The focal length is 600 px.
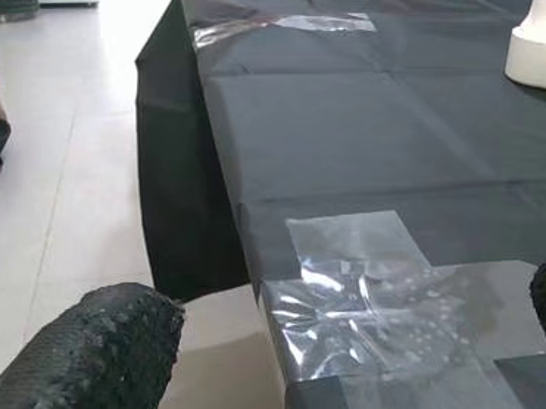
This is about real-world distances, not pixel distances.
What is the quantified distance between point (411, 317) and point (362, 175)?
12.1 cm

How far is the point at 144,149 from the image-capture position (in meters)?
0.895

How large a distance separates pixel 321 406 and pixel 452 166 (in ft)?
0.644

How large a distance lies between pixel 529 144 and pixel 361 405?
248mm

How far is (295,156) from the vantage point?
1.149ft

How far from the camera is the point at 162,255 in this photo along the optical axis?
3.181 ft

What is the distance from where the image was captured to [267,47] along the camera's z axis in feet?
1.764

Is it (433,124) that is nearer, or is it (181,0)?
(433,124)

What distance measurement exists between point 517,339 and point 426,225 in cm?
8.2

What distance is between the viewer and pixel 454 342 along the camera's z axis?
0.212 metres

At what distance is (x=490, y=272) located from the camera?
0.250 meters

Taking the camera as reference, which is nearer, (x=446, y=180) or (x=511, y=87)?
(x=446, y=180)

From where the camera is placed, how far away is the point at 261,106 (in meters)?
0.417

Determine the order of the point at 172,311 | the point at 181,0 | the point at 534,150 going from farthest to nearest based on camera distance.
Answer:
the point at 181,0 > the point at 534,150 > the point at 172,311

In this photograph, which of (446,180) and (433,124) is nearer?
(446,180)

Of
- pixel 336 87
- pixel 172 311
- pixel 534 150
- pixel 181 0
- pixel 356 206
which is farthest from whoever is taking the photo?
pixel 181 0

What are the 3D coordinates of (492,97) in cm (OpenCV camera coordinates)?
(16.3, -7.8, 44.1)

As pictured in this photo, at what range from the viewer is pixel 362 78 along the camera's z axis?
0.470 m

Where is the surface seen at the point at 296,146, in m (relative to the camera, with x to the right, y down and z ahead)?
(0.015, -0.034, 0.362)

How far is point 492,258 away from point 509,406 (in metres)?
0.089

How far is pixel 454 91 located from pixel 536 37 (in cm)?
9.0

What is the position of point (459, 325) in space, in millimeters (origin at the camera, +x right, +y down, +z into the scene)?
(70, 46, 219)

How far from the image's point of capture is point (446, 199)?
307mm
